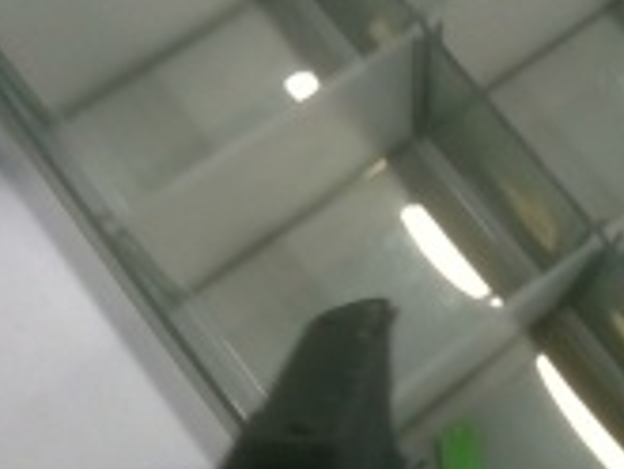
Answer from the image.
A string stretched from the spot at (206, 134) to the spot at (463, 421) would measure 81 millimetres.
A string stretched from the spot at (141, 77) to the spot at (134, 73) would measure 2 millimetres.
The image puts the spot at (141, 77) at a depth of 189 millimetres.
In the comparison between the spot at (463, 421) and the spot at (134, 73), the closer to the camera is the spot at (463, 421).
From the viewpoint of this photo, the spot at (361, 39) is 178 millimetres away.
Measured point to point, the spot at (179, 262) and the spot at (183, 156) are 32 millimetres apart.
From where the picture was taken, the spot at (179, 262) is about 159 millimetres away.
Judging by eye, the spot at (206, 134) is 184 millimetres from the camera.
